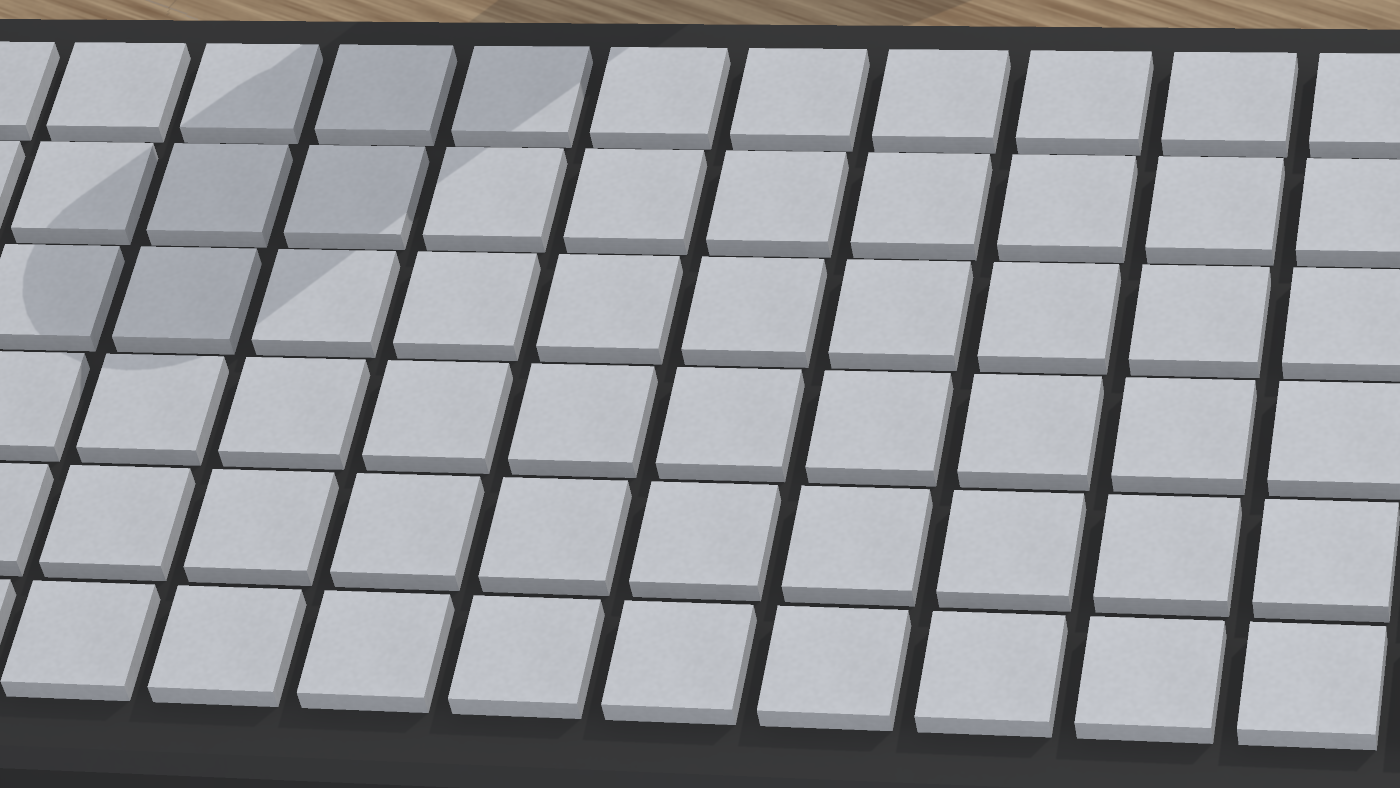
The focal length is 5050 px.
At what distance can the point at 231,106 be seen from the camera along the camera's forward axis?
0.682m

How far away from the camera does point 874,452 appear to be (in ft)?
2.043

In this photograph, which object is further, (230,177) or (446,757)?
(230,177)

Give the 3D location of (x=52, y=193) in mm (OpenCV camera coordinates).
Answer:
(-87, -27, 676)

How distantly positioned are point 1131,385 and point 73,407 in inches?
5.39

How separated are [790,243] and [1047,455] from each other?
52 millimetres

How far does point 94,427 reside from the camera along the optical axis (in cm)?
64.6

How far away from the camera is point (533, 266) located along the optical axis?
0.653 metres

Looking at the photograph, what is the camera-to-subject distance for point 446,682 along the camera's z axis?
2.010 feet

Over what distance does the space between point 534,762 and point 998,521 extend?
0.064 meters

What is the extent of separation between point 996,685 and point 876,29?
0.117m

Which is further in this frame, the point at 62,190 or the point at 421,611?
the point at 62,190

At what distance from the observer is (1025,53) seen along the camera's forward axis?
66.9cm

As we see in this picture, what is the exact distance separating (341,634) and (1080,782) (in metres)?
0.094

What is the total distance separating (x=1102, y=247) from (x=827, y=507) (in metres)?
0.053

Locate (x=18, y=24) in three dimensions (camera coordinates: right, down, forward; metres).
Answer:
(-0.095, -0.052, 0.704)

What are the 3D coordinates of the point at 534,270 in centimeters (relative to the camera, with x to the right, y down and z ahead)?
(-2.1, -1.6, 65.4)

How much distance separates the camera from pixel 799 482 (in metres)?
0.625

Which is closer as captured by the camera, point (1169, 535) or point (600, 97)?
point (1169, 535)

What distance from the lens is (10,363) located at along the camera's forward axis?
65.6cm

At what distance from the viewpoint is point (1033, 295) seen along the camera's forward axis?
2.087 feet
